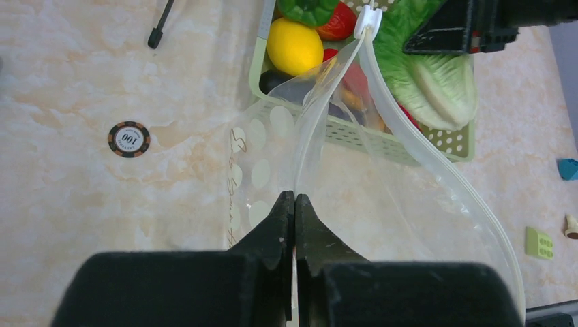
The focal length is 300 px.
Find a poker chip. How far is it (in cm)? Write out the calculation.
Position in the image: (129, 136)
Edges: (129, 121), (129, 157)
Span in the image = 157 − 121 = 36 px
Real span ≈ 3.9 cm
Distance from the camera = focal length × real span / span in the image = 300 × 3.9 / 36 = 32.5 cm
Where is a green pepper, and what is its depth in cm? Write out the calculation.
Position in the image: (315, 18)
Edges: (281, 13), (332, 13)
Span in the image = 332 − 281 = 51 px
Real span ≈ 5.7 cm
Distance from the camera = focal length × real span / span in the image = 300 × 5.7 / 51 = 33.5 cm
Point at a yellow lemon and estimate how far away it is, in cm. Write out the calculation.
Position in the image: (294, 42)
Edges: (287, 73), (302, 24)
Span in the image = √((302 − 287)² + (73 − 24)²) = 51 px
Real span ≈ 5.8 cm
Distance from the camera = focal length × real span / span in the image = 300 × 5.8 / 51 = 34.1 cm
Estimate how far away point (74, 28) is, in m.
0.313
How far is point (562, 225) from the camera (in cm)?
53.9
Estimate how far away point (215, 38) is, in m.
0.369
